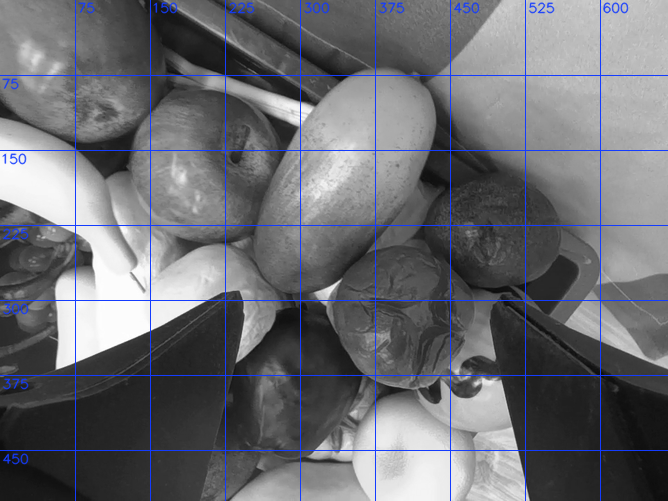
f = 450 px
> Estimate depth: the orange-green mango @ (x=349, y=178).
Depth: 0.178 meters.
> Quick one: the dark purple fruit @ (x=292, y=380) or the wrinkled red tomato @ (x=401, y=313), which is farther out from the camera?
The dark purple fruit is further.
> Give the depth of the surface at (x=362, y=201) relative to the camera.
Estimated at 0.182 meters.
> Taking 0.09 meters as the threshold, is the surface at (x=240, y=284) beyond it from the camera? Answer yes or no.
Yes
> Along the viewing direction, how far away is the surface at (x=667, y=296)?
Depth: 0.278 meters.
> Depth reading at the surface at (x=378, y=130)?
I'd say 0.173 meters.
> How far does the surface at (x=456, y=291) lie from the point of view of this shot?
I'd say 0.189 meters.
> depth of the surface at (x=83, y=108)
The camera is 0.209 meters from the surface at (x=83, y=108).
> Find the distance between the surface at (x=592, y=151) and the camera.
Somewhere near 0.191 meters.
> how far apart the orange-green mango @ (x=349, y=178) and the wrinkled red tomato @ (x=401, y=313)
About 0.058 meters apart.
